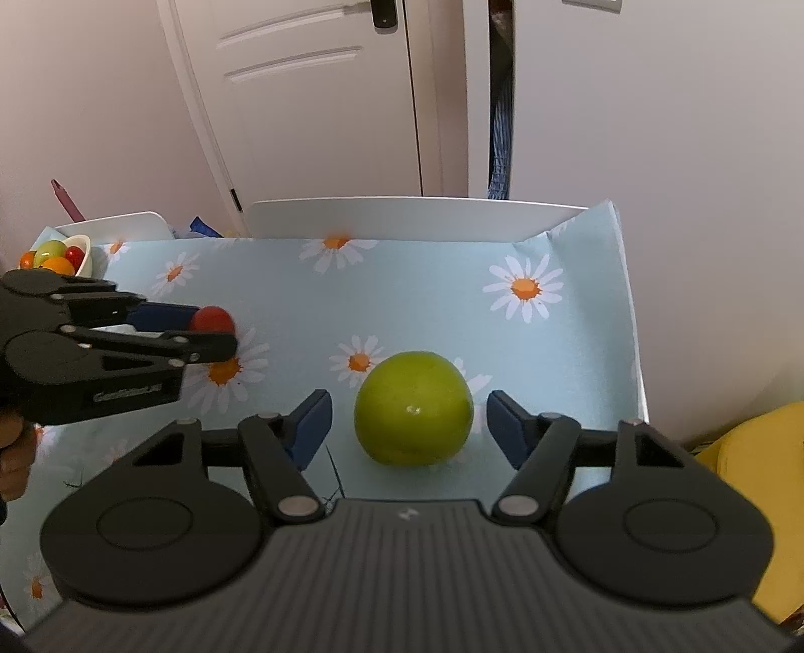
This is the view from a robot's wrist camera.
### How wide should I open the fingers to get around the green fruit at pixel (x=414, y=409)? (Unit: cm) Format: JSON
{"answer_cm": 4.6}

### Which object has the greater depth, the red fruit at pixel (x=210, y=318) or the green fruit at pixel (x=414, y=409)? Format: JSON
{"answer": "red fruit"}

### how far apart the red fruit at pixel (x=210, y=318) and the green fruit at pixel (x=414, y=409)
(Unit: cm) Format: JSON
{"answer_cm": 15.0}

